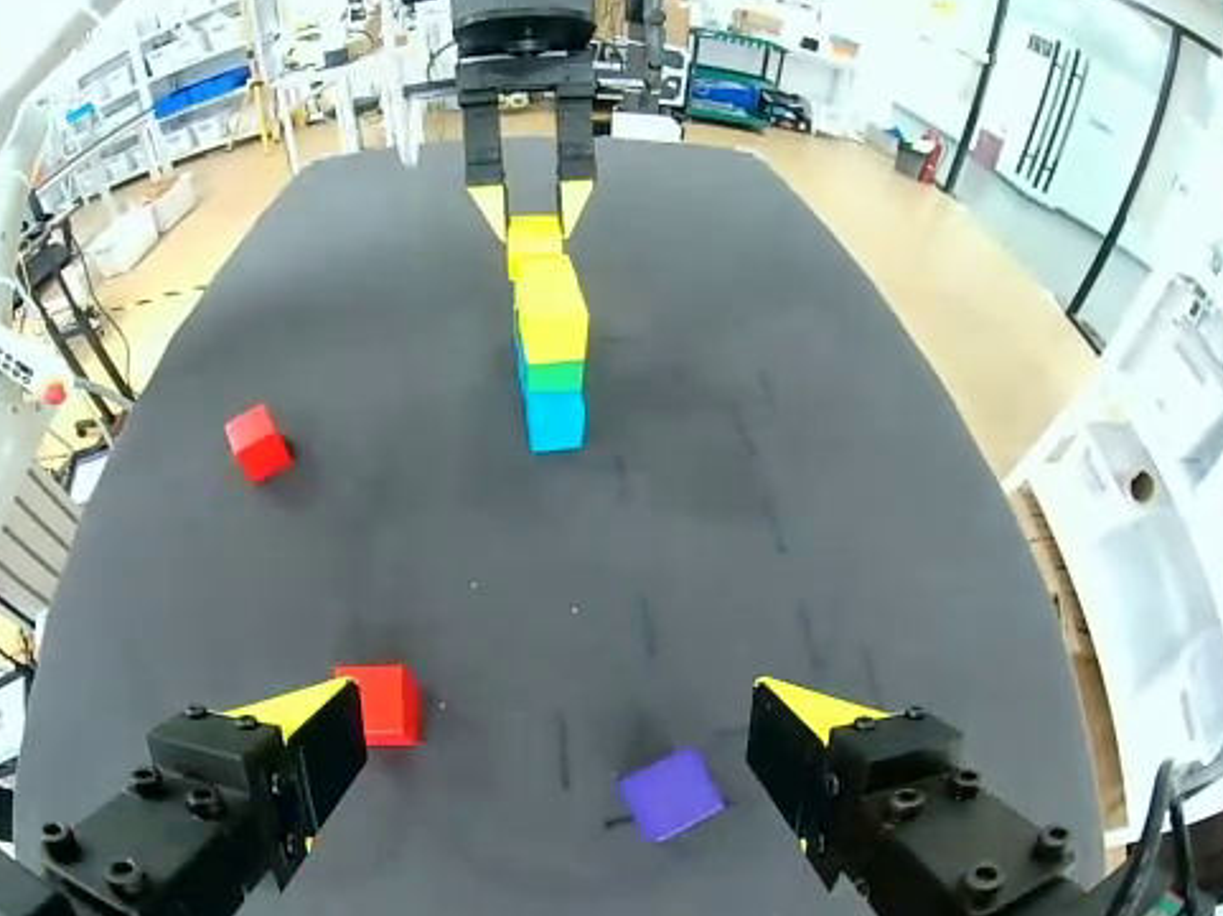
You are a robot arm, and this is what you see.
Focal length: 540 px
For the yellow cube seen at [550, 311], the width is 33 millimetres.
